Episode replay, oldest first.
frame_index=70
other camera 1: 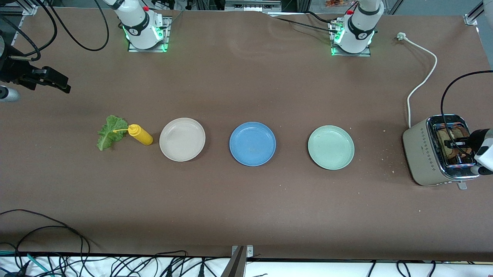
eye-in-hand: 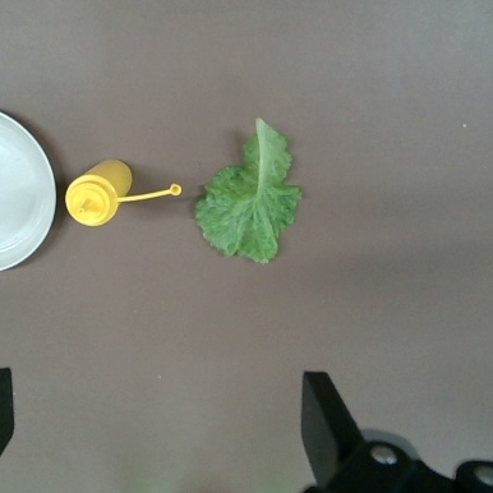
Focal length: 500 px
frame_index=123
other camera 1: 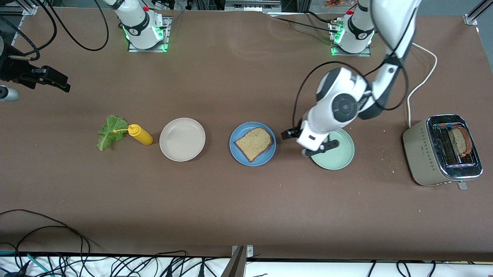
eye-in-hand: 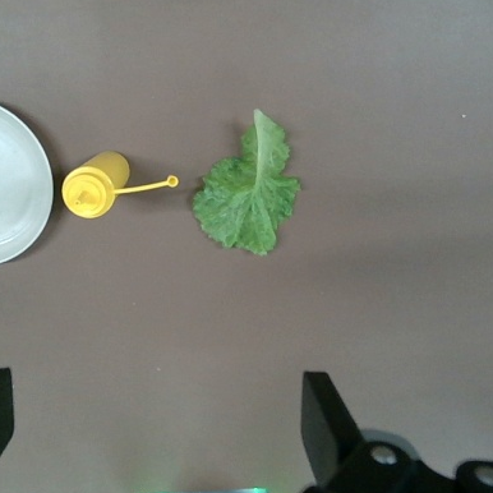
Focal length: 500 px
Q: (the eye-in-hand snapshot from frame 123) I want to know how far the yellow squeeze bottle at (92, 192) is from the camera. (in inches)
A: 17.1 in.
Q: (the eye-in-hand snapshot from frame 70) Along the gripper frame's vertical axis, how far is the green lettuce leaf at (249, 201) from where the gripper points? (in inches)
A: Up 0.5 in.
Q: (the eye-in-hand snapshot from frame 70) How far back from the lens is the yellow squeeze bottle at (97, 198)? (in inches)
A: 17.2 in.
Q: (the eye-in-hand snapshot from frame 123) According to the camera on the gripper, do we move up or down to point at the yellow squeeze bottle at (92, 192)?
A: Up.
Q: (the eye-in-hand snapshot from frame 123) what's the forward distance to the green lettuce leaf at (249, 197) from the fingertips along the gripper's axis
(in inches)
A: 16.3 in.
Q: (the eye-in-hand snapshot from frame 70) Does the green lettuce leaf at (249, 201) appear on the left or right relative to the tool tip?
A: Right.
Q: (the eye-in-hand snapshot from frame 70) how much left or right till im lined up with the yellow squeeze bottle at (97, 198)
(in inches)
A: Left 2.8 in.
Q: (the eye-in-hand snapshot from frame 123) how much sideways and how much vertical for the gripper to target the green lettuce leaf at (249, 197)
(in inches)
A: Right 3.1 in and up 0.7 in.
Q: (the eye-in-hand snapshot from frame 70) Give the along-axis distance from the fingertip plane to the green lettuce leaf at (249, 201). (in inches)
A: 16.2 in.
